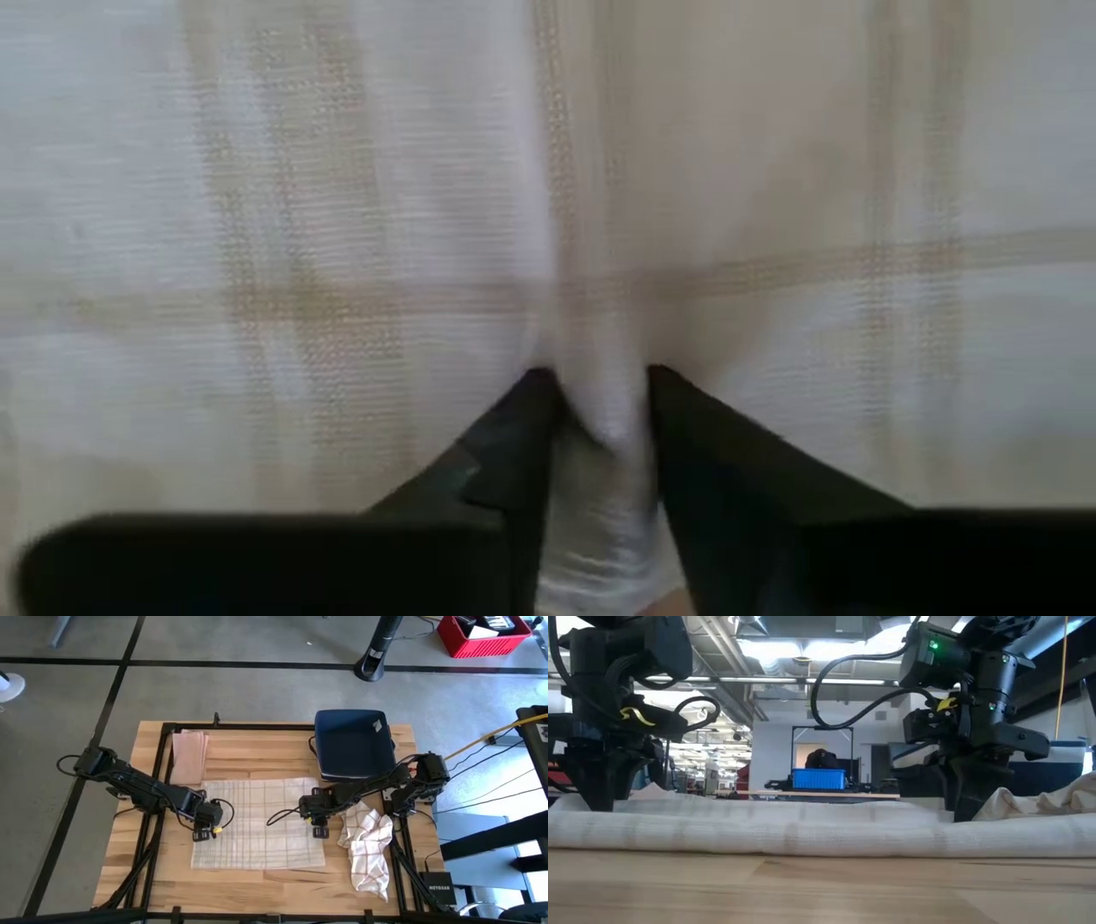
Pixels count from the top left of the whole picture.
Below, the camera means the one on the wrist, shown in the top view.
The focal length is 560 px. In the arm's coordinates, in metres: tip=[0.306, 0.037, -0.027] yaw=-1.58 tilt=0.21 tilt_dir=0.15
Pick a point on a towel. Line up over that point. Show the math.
Towel: at (599, 427)
Spot straight below the gripper: (597, 403)
Error right in the image ≈ -0.001 m
Error up in the image ≈ -0.002 m
Image right, in the arm's axes = (cos(yaw), sin(yaw)) = (cos(-1.58), sin(-1.58)) = (-0.009, -1.000)
Image up, in the arm's axes = (-sin(yaw), cos(yaw)) = (1.000, -0.009)
Move = error right × image right + error up × image up = -0.001 × (-0.009, -1.000) + (-0.002) × (1.000, -0.009) = (-0.002, 0.001) m
New position = tip + move = (0.306, 0.037) + (-0.002, 0.001) = (0.304, 0.038) m
Length of the move = √((-0.002)² + 0.001²) = 0.002 m
Lined up already (within 0.02 m)? 0.002 < 0.02, so yes
